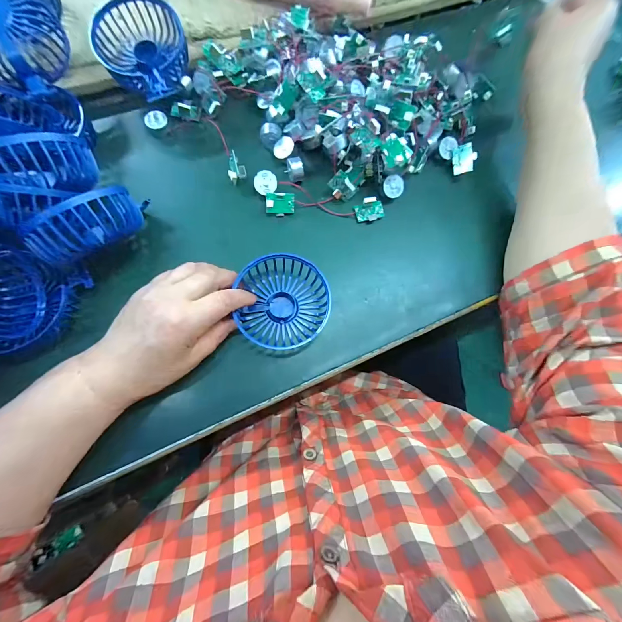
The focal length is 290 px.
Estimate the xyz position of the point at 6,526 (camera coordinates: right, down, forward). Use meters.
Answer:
(-0.205, 0.145, 0.197)

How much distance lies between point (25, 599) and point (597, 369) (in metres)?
0.44

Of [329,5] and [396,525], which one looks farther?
[329,5]

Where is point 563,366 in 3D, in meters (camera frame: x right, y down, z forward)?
(0.201, 0.044, 0.233)

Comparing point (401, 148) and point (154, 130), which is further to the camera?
point (154, 130)

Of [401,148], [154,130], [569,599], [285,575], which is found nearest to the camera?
[569,599]

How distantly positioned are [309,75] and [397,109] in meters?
0.10

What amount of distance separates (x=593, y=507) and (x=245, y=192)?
368 millimetres

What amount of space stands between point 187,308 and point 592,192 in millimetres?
360

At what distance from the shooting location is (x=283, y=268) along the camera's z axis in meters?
0.30

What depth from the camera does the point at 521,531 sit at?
0.555 feet

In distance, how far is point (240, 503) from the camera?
256mm

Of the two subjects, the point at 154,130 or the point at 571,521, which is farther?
the point at 154,130

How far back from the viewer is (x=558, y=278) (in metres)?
0.27

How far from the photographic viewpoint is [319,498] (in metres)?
0.23

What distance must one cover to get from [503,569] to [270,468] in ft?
0.64

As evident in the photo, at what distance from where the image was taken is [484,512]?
176 mm

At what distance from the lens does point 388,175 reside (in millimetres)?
320

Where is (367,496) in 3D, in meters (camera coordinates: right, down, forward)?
(0.044, 0.144, 0.226)

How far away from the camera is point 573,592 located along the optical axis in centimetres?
13.4

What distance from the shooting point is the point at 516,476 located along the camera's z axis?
0.644ft

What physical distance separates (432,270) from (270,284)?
0.586ft

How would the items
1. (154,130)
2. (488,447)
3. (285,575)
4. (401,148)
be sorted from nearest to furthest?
(285,575), (488,447), (401,148), (154,130)
